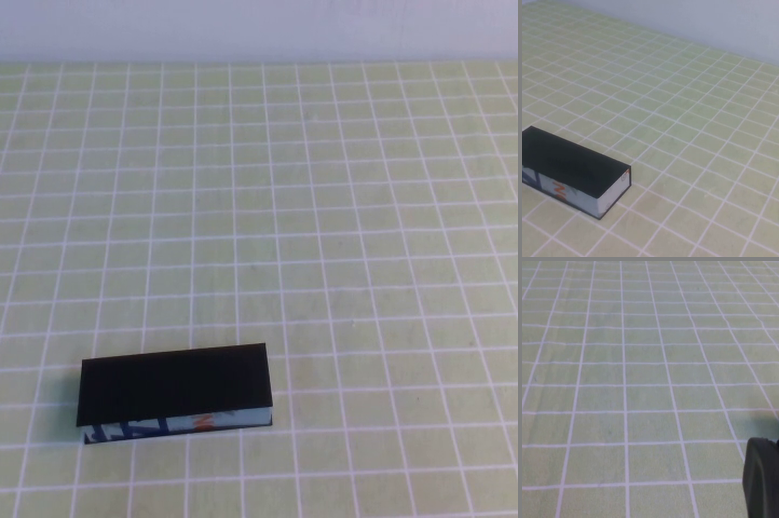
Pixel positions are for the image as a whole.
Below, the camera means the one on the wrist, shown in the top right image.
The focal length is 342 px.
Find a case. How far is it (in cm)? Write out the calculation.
Pixel: (563, 169)
Edge pixels: (553, 197), (574, 143)
Span in the image = sqrt((574 - 553)**2 + (197 - 143)**2) = 58 px
Actual span ~ 7.4 cm
Distance from the camera = focal length * actual span / span in the image = 342 * 7.4 / 58 = 43.6 cm
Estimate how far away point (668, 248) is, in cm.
40.8
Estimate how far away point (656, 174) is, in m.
0.509
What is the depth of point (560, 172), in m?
0.427
